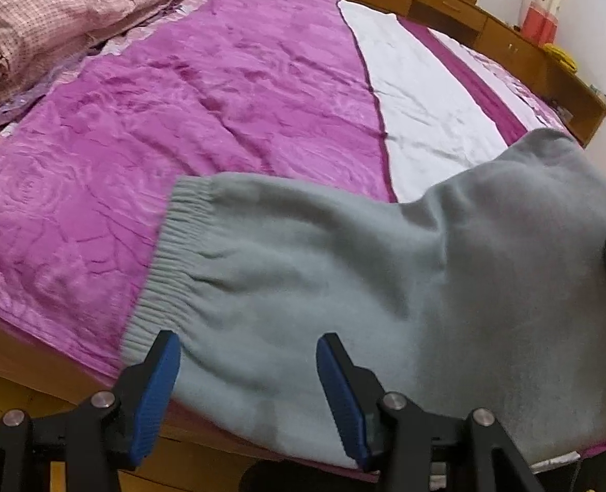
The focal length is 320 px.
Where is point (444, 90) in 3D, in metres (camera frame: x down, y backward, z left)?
(-0.313, -0.548, -0.303)

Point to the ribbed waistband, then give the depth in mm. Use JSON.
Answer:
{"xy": [169, 266], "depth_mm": 154}

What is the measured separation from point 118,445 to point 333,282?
145mm

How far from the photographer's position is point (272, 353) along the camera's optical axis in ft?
0.528

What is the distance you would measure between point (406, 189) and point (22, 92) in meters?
0.462

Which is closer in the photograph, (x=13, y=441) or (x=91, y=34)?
(x=13, y=441)

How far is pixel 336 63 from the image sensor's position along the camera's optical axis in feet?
1.588

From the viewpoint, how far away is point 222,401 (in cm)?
14.5

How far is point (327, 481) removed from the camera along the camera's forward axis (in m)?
0.155

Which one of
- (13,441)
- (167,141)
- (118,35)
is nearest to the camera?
(13,441)

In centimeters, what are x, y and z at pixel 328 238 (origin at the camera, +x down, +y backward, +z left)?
(-0.4, -18.8, -1.5)

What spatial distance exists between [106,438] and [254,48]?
1.791 ft

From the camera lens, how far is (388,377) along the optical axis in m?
0.161

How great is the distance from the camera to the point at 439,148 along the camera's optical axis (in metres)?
0.378

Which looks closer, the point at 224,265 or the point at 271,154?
the point at 224,265

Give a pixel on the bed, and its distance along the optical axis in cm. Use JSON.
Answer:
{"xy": [207, 110], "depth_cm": 29.8}

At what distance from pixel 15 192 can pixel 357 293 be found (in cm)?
24.7

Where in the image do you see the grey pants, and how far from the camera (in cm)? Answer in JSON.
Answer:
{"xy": [389, 296], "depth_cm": 18.5}

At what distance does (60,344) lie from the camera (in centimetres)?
14.3

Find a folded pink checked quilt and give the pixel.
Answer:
(0, 24)

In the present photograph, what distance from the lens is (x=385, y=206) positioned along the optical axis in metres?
0.215
